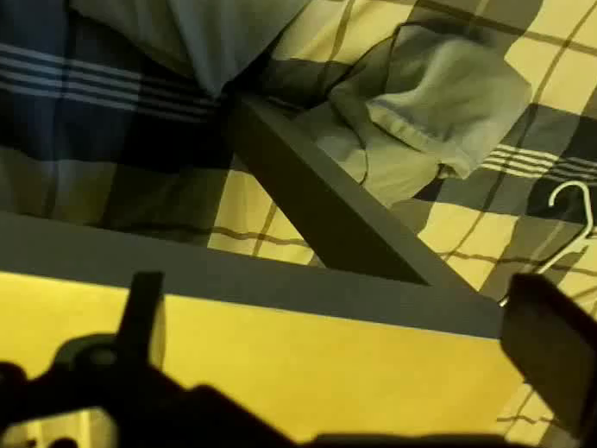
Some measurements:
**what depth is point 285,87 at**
0.701m

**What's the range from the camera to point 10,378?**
0.102m

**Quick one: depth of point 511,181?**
0.912m

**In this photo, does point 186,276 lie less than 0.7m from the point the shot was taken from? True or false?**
true

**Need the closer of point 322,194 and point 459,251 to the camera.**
point 322,194

